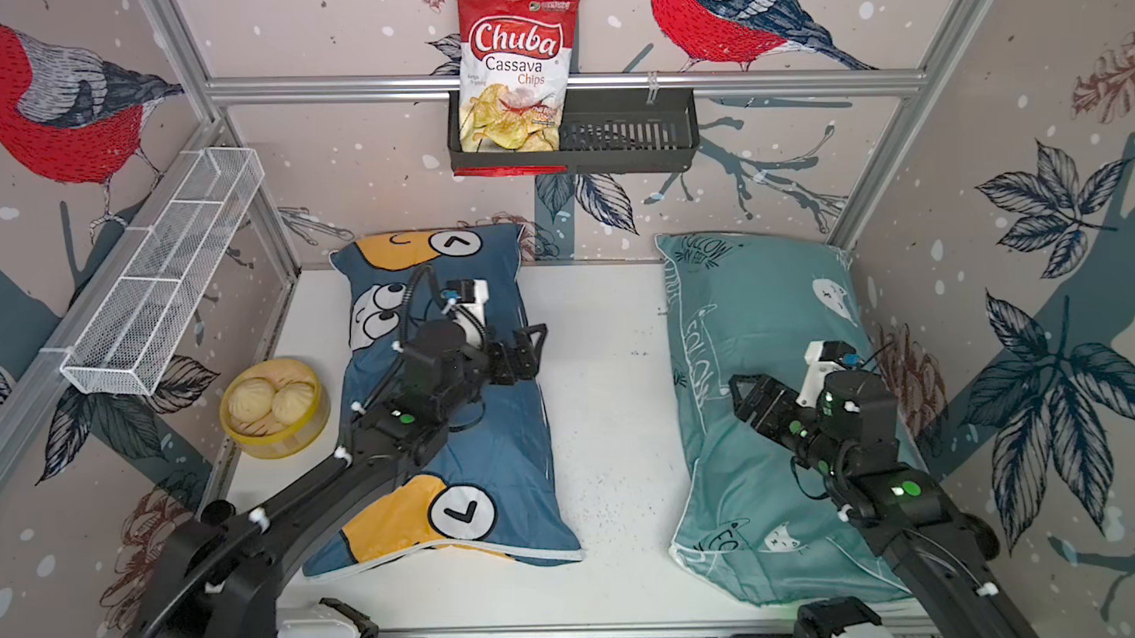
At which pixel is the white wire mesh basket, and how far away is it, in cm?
(209, 192), 91.9 cm
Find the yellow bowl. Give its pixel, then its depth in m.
(275, 407), 0.948 m
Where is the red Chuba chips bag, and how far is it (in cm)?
(515, 45), 84.5 cm
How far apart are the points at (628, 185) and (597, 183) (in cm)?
6.4
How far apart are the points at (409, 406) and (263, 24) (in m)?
0.68
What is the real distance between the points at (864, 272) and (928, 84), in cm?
37.1
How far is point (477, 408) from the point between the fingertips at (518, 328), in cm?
14.3
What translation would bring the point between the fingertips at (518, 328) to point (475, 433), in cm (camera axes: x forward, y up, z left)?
-8.6, -13.3, 5.4
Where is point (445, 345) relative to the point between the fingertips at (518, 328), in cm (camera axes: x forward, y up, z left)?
-19.7, -1.2, 7.6
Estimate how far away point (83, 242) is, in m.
0.72
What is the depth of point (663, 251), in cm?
118.6
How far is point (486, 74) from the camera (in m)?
0.86
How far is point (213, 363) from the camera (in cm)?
99.6
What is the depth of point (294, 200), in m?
1.15
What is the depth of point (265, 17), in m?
0.89
